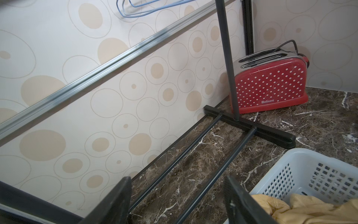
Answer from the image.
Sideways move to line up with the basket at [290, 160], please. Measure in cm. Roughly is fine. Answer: Right 27cm
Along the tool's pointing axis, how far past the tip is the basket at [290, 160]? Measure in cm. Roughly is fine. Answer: 15cm
